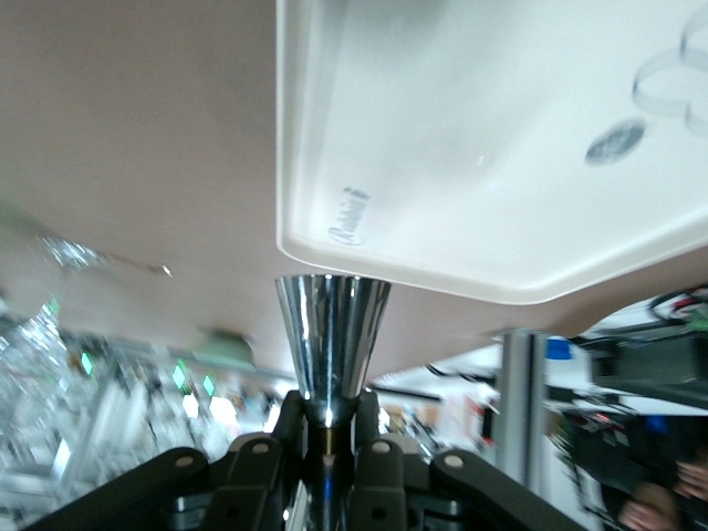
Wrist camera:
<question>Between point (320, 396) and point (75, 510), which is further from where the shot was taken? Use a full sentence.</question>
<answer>Between point (75, 510) and point (320, 396), the more distant from the lens is point (320, 396).</answer>
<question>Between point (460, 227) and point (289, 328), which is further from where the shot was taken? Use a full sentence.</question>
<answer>Between point (289, 328) and point (460, 227), the more distant from the lens is point (460, 227).</answer>
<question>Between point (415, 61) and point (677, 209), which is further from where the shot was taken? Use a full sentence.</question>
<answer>Between point (677, 209) and point (415, 61), the more distant from the lens is point (677, 209).</answer>
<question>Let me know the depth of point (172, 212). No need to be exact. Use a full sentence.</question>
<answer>Point (172, 212) has a depth from the camera of 33cm.</answer>
